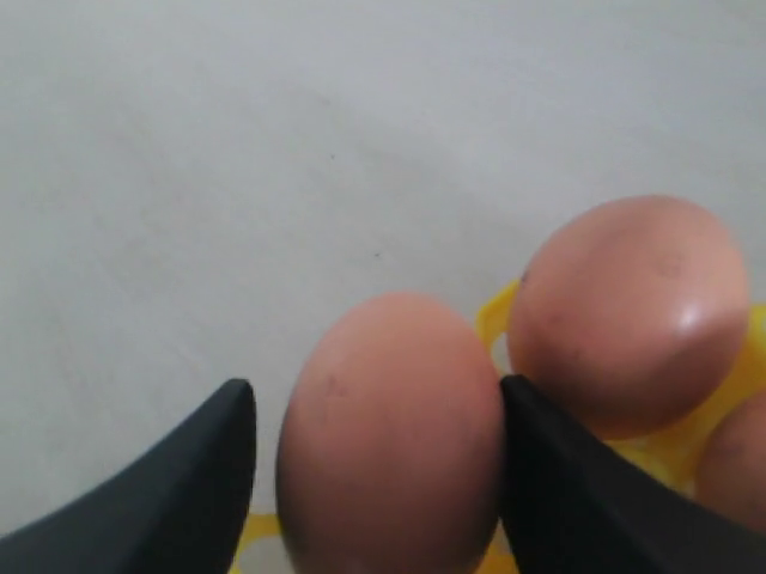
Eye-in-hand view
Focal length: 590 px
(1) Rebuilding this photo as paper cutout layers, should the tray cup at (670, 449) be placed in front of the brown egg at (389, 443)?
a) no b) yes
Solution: a
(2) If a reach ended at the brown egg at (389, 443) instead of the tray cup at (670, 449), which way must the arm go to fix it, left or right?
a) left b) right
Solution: b
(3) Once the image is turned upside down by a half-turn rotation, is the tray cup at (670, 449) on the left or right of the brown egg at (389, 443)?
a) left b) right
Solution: a
